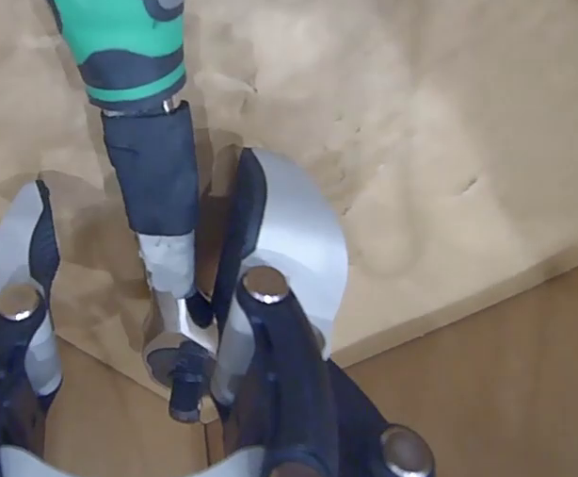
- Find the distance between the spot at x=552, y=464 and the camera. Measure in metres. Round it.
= 0.18
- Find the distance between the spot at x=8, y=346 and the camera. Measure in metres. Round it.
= 0.07
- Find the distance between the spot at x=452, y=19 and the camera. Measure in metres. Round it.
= 0.12
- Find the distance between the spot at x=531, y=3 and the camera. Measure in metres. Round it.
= 0.12
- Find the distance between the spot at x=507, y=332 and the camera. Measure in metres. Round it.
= 0.21
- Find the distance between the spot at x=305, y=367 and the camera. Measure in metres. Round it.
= 0.08
